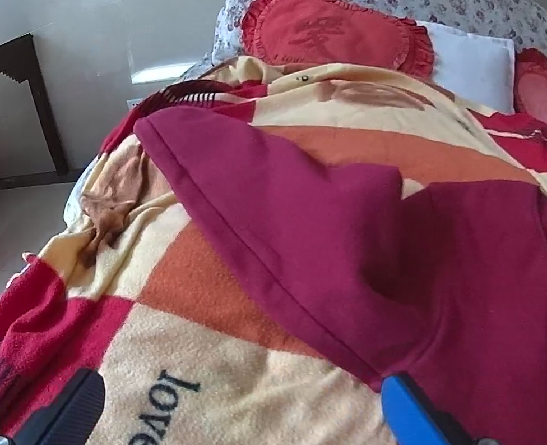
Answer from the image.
Figure out the depth difference between the surface at (x=412, y=174) and the closer maroon sweater at pixel (x=508, y=296)
8.6 cm

What's the distance to the patterned blanket at pixel (x=233, y=397) from the camera position?
17.1 cm

Guess how far the surface at (x=510, y=223) is from the lens.
24.6 cm

